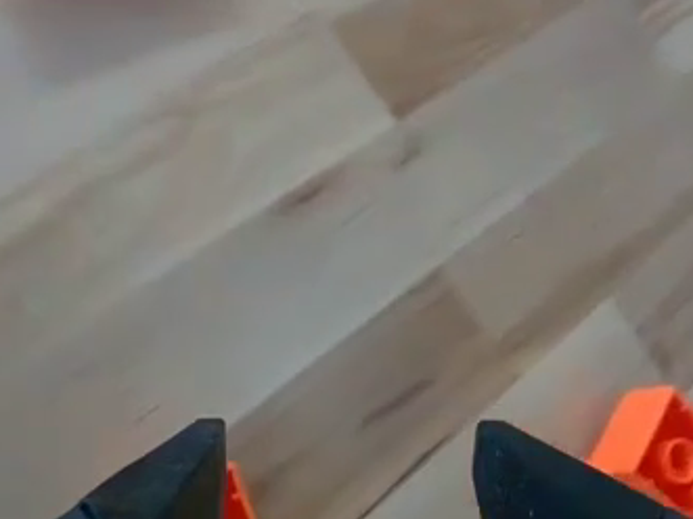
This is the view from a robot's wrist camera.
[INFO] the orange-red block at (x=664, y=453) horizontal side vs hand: right
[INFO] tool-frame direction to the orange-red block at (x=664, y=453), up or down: down
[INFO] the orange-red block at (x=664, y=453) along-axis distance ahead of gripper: 79 mm
